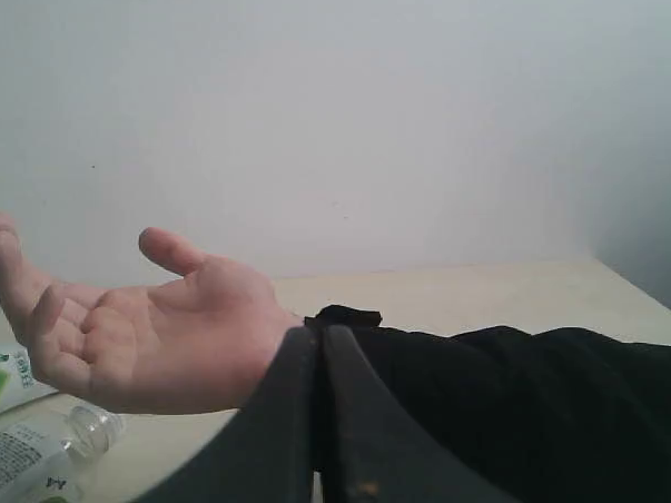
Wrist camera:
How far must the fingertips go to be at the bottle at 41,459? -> approx 31.2 cm
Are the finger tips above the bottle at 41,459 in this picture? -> yes
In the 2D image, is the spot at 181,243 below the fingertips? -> no
